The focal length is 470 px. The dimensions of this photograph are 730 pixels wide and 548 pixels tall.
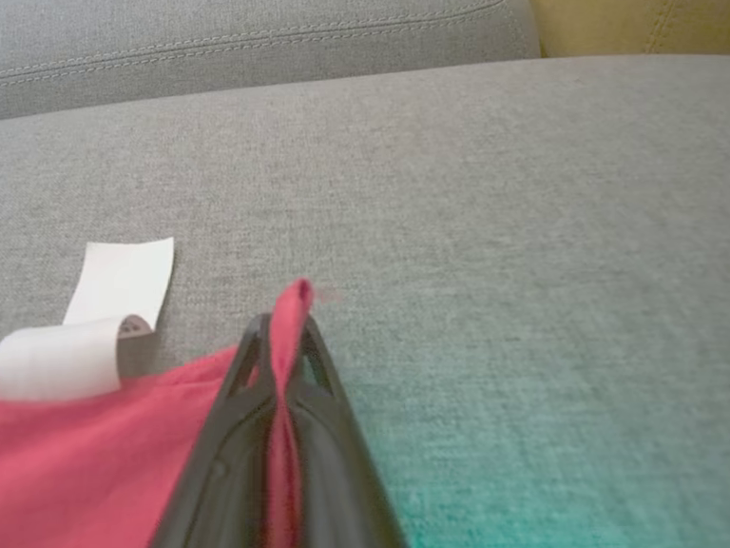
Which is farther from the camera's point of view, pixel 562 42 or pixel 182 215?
pixel 562 42

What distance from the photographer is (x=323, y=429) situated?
70mm

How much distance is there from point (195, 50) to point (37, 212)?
0.218 meters

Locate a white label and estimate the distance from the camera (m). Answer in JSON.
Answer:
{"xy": [86, 339], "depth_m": 0.092}

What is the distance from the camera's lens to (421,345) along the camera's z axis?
0.107 metres

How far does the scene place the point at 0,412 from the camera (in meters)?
0.084

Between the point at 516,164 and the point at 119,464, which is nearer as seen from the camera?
the point at 119,464

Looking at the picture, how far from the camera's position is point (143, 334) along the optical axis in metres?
0.104

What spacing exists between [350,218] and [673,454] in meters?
0.088

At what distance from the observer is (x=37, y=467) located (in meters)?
0.078

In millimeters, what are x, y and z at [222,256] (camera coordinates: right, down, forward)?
(-38, -5, 122)

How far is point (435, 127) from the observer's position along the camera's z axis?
177 millimetres

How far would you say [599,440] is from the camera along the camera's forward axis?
3.81 inches

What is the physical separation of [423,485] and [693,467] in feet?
0.164

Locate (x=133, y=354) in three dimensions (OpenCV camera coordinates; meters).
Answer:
(-0.053, 0.019, 0.100)

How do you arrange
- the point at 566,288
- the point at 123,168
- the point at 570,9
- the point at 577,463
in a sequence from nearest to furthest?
1. the point at 577,463
2. the point at 566,288
3. the point at 123,168
4. the point at 570,9

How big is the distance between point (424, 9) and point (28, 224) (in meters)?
0.295

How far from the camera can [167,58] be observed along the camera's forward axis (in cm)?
30.5
